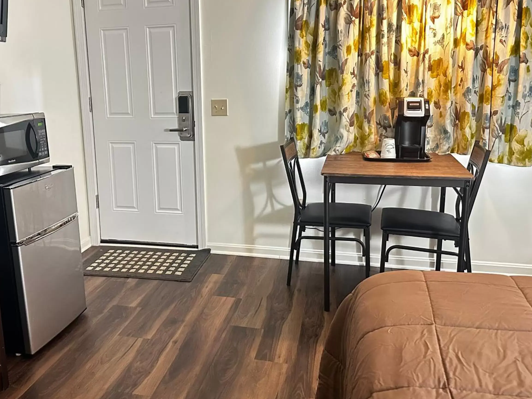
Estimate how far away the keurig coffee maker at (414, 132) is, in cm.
292.4
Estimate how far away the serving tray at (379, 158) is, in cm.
292.2
